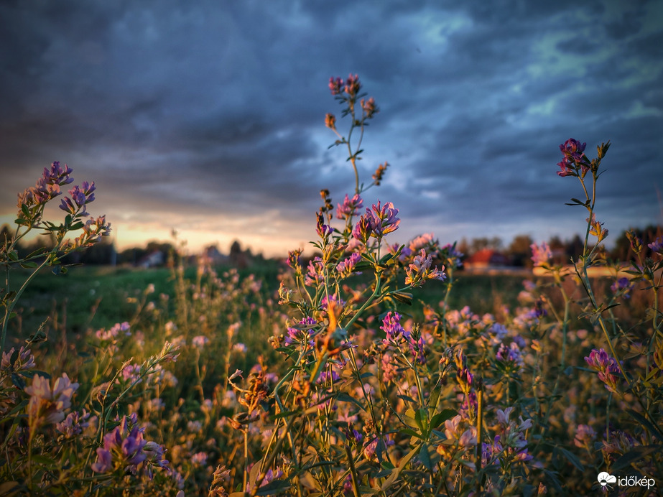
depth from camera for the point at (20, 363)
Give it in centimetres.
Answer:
approximately 29.0 centimetres
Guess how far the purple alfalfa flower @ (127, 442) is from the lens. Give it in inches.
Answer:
approximately 8.3 inches
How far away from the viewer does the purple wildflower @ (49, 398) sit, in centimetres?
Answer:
approximately 20.1 centimetres
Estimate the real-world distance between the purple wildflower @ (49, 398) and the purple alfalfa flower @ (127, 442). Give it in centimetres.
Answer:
approximately 4.1 centimetres
